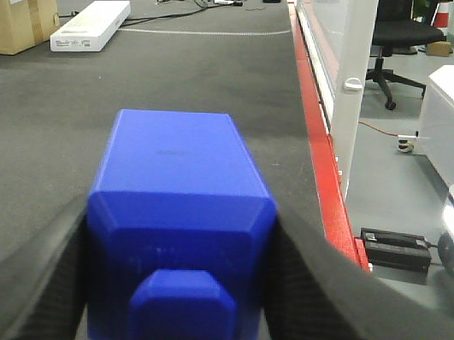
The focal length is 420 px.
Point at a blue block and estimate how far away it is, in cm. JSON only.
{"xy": [181, 201], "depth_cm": 9.9}
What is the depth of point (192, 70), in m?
1.03
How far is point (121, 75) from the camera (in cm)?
100.8
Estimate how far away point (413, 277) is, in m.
1.48
